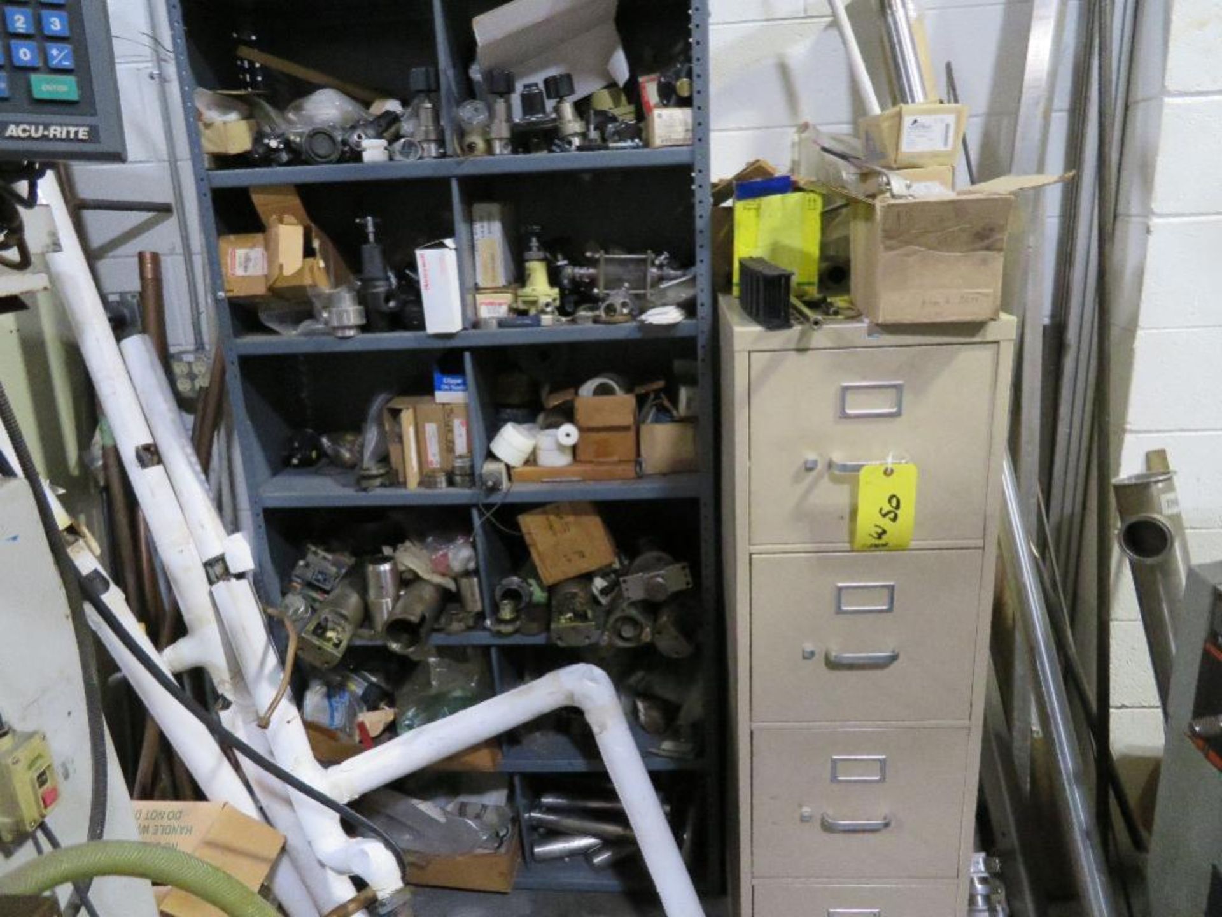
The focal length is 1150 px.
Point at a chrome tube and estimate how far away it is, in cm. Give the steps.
Pixel: (1154, 561)
Edges: (1146, 471), (1166, 710)
Span in the image = sqrt((1166 - 1146)^2 + (710 - 471)^2) = 240 px
Real span ≈ 38.4 cm
Distance = focal length * real span / span in the image = 1150 * 38.4 / 240 = 184.0 cm
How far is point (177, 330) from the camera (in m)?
2.336
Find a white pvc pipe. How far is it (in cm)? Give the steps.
Pixel: (130, 442)
Edges: (42, 181), (225, 695)
Span in the image = sqrt((225 - 42)^2 + (695 - 181)^2) = 546 px
Real span ≈ 94.1 cm
Distance = focal length * real span / span in the image = 1150 * 94.1 / 546 = 198.2 cm
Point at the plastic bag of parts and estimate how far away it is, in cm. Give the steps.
Pixel: (438, 823)
Edges: (357, 809), (507, 834)
Span in the image = sqrt((507 - 357)^2 + (834 - 809)^2) = 152 px
Real span ≈ 30.9 cm
Distance = focal length * real span / span in the image = 1150 * 30.9 / 152 = 233.8 cm
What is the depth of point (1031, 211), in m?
1.955
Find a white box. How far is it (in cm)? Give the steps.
Pixel: (440, 286)
Edges: (435, 242), (445, 333)
Span in the image = sqrt((445 - 435)^2 + (333 - 242)^2) = 92 px
Real span ≈ 15.5 cm
Distance = focal length * real span / span in the image = 1150 * 15.5 / 92 = 193.8 cm
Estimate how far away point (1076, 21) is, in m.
2.011
